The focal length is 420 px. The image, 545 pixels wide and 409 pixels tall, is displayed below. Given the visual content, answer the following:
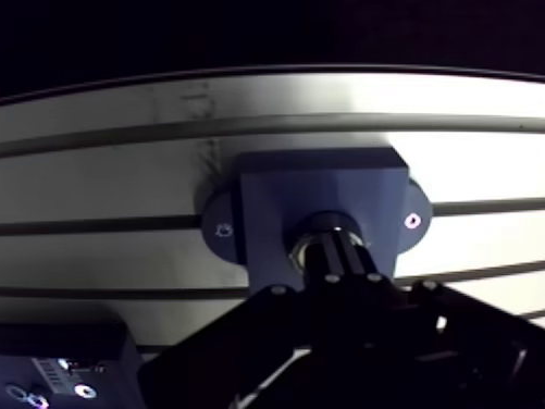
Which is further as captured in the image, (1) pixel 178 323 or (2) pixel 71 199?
(1) pixel 178 323

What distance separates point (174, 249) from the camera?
22.4 cm

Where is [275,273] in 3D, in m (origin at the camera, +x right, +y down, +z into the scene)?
(0.002, 0.033, 0.200)

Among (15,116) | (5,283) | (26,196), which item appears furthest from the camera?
(5,283)

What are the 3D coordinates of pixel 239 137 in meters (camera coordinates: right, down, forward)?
(-0.015, -0.031, 0.194)

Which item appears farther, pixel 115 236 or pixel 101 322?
pixel 101 322

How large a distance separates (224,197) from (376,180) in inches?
2.85

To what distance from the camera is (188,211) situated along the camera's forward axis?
21.2 cm

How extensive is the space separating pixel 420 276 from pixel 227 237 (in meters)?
0.121

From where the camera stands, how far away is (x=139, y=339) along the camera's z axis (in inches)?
10.19

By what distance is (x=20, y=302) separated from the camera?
0.243 m

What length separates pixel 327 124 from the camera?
196 mm

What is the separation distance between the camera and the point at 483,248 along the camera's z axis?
0.763 ft

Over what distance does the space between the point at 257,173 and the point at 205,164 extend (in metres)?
0.035

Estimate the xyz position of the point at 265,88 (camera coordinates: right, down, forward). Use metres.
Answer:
(-0.003, -0.052, 0.182)

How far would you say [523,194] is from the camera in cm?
21.5

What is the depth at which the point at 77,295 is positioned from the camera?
0.242m

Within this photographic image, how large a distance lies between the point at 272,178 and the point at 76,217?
0.370ft

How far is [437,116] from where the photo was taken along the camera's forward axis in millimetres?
196

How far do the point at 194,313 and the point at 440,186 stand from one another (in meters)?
0.162

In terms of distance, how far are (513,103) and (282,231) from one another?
0.138 metres

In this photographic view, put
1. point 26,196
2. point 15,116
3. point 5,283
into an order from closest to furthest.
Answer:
1. point 15,116
2. point 26,196
3. point 5,283

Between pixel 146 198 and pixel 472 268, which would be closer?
pixel 146 198
